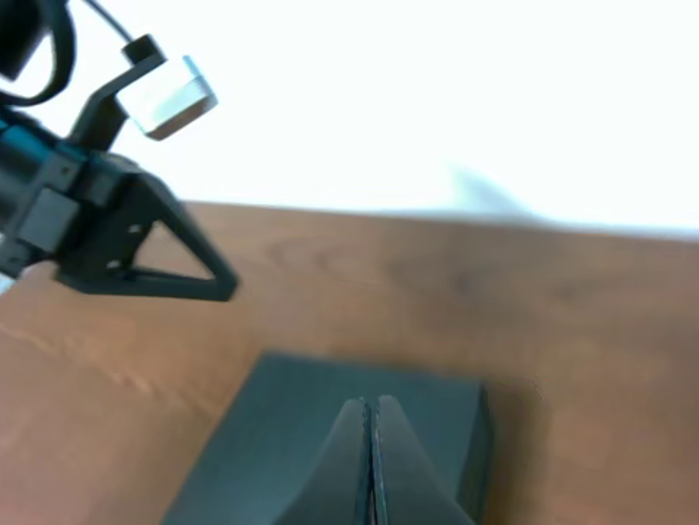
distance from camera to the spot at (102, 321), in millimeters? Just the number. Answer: 706
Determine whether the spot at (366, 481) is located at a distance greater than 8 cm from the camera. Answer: No.
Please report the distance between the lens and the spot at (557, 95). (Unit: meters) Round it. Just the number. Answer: 0.47
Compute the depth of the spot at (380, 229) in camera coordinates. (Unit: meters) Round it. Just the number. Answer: 0.65
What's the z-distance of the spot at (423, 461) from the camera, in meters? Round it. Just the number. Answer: 0.07
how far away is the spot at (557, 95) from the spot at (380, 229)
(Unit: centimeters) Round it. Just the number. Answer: 28
